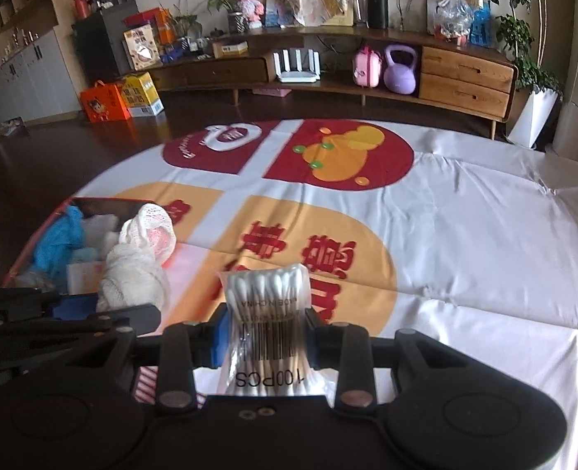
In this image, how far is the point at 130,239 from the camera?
0.201 meters

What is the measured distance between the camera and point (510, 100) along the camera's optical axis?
1.181 meters

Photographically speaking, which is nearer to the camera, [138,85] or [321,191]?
[321,191]

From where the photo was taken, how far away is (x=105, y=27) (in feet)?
5.039

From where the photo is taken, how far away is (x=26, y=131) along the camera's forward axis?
2589 mm

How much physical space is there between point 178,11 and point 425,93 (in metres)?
1.785

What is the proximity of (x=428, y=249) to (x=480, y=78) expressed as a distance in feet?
4.656

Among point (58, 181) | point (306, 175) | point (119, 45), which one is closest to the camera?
point (306, 175)

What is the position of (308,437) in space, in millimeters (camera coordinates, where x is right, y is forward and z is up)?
(4, 47, -36)

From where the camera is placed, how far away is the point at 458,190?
1.309 ft

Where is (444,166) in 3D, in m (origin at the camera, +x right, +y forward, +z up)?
(0.248, 0.438, 0.109)

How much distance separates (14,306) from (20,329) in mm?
64

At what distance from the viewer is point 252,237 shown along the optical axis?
368 millimetres

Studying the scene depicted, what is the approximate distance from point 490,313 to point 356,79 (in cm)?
153.5

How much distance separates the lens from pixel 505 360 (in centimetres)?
22.5

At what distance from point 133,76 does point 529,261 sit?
7.434 ft

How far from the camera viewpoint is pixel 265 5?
1.536m

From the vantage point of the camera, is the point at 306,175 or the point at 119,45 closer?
the point at 306,175

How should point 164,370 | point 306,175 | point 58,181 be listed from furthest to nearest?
point 58,181
point 306,175
point 164,370

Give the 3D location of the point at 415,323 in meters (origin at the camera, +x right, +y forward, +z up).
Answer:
(0.121, 0.266, -0.082)

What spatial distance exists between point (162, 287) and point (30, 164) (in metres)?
2.732

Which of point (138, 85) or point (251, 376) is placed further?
point (138, 85)

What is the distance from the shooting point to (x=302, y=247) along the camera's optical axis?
35.1cm
